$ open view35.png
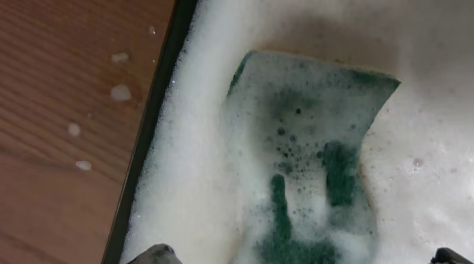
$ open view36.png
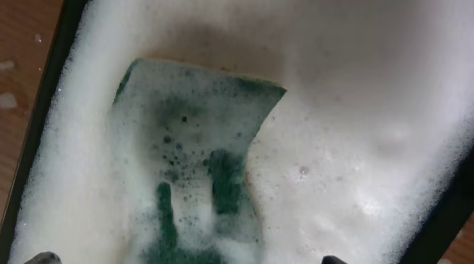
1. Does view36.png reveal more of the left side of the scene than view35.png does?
No
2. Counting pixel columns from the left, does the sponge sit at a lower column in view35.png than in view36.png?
No
